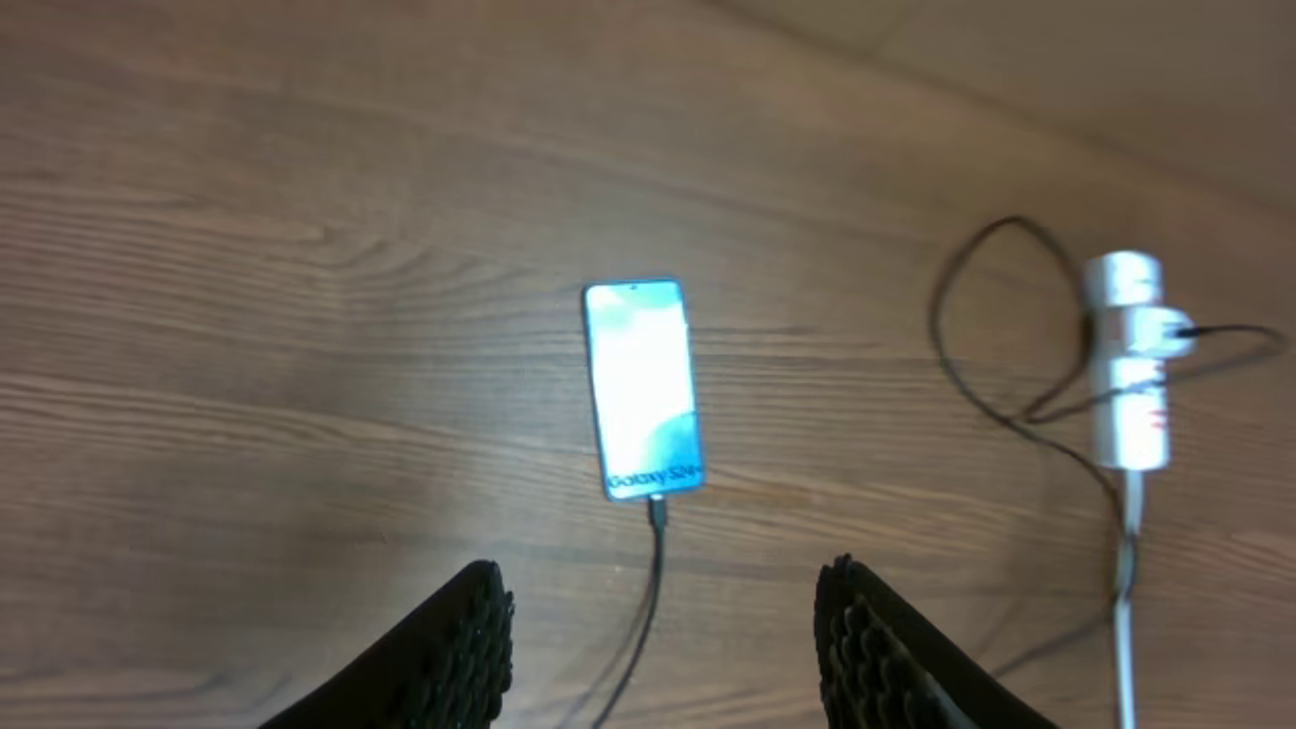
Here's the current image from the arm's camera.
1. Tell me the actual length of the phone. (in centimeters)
15.6
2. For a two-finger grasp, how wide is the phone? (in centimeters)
7.4
